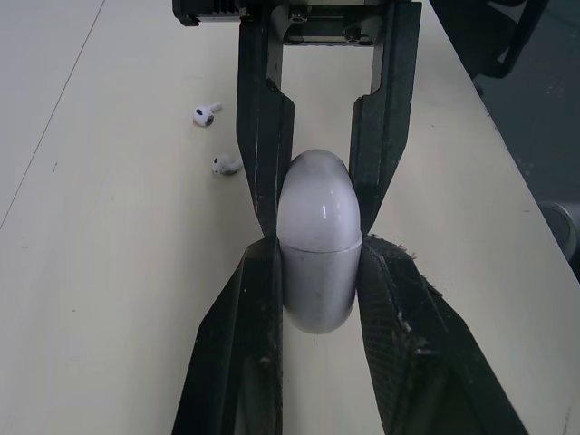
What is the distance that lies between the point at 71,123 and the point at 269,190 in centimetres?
29.8

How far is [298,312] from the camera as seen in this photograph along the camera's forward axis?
8.8 cm

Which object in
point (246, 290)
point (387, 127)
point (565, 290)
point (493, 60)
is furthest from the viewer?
point (493, 60)

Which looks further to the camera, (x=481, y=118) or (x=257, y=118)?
(x=481, y=118)

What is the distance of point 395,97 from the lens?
96 mm

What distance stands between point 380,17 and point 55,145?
30.5 cm

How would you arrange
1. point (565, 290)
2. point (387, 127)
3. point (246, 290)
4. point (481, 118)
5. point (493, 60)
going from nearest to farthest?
point (246, 290)
point (387, 127)
point (565, 290)
point (481, 118)
point (493, 60)

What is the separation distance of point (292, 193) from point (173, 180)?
21.4cm

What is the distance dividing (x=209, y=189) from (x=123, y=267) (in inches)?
3.23

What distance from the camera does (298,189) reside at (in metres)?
0.09

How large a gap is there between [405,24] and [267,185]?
5.9 centimetres

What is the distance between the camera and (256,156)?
100mm

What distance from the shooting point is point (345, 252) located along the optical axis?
8.0 centimetres

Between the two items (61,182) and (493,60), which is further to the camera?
(493,60)

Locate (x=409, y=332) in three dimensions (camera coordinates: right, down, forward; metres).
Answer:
(0.020, 0.020, 0.062)

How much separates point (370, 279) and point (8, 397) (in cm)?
23.3

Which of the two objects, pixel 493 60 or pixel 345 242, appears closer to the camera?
pixel 345 242

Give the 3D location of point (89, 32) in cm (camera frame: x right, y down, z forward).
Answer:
(-22.5, -20.7, 39.0)

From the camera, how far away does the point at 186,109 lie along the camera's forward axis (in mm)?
319

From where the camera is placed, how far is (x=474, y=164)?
0.28 meters

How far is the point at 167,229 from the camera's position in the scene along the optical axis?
0.836 feet

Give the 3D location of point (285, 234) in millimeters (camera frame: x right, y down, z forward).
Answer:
(-1, 4, 84)

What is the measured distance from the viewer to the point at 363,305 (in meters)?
0.08
